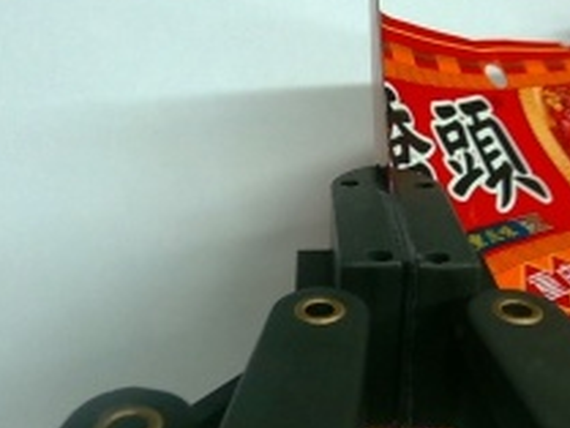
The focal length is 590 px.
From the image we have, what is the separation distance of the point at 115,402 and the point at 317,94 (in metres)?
0.12

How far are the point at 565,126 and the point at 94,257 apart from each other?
0.13 metres

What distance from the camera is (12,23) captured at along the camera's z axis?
0.517 feet

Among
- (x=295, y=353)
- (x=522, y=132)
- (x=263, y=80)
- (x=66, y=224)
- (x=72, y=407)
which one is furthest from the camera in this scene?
(x=263, y=80)

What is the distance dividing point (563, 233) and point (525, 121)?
4.0cm

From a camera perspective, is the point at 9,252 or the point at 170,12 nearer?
the point at 9,252

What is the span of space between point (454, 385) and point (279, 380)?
3.3cm

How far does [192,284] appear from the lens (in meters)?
0.13

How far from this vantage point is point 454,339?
8.1cm

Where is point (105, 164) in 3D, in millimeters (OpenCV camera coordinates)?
(-40, -11, 139)

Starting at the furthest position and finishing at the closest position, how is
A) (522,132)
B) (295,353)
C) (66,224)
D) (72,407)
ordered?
(522,132) > (66,224) > (72,407) > (295,353)

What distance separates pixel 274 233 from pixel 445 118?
1.93 inches

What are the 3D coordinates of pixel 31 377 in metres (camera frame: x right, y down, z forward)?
(-0.044, 0.029, 0.107)

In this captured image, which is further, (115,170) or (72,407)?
(115,170)

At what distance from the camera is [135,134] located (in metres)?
0.15

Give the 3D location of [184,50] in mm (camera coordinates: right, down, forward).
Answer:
(-27, -45, 168)

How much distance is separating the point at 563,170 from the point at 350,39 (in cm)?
8.3

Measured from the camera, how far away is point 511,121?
0.15 meters

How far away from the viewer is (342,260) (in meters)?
0.09

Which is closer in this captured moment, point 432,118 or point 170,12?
point 432,118

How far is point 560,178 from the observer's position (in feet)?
0.46

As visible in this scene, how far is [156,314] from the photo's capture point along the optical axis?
0.12m

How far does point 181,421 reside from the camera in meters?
0.06
